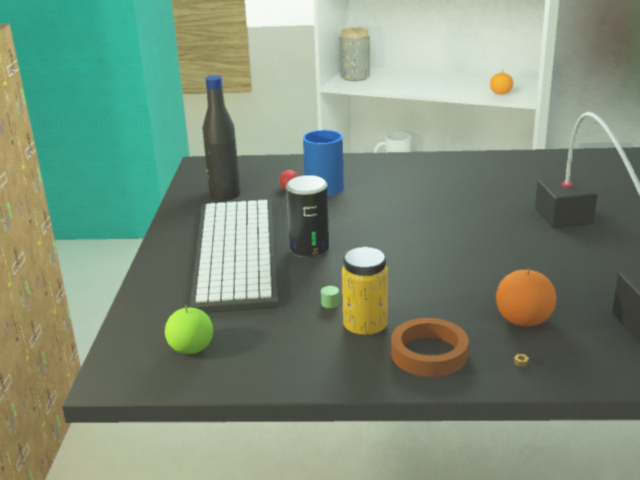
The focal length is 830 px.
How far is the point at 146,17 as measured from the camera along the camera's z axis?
262.2 centimetres

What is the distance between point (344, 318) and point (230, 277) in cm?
21.5

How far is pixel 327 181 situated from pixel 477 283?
41.0 cm

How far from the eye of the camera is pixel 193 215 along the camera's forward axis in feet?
4.993

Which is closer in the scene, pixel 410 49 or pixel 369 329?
pixel 369 329

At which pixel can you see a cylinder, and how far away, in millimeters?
[330,297], 1216 millimeters

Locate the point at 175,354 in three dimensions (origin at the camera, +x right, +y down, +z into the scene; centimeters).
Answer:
(-19.8, 15.7, 113.4)

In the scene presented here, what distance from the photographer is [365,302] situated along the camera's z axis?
1.126 metres

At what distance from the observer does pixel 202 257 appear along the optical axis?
134.2 cm

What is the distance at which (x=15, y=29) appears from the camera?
8.278 feet

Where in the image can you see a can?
[308, 216]

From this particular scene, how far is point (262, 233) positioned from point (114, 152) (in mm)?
1437

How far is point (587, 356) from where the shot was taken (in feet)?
3.595

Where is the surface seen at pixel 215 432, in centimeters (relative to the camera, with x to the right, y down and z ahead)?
(-24.6, 45.2, 194.7)

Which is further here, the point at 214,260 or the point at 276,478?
the point at 276,478

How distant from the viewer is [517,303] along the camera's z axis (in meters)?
1.124

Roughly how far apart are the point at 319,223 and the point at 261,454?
0.757m

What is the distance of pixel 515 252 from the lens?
1354mm

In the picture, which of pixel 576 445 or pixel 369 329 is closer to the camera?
pixel 369 329
